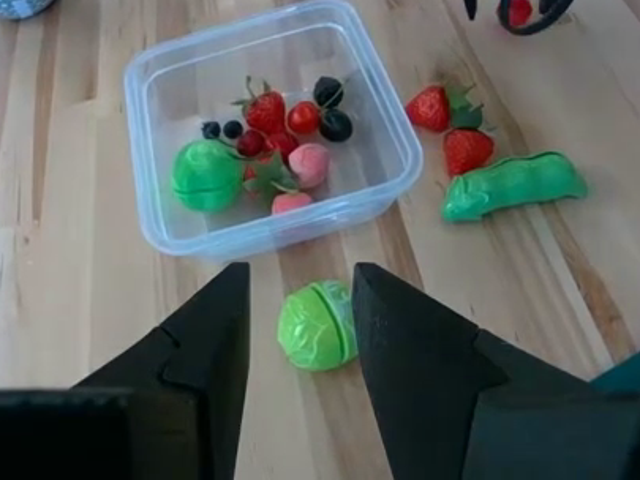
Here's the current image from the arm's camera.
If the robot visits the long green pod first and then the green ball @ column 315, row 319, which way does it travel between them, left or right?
left
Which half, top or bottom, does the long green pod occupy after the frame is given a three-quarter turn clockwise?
top
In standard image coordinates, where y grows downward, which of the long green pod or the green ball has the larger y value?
the green ball
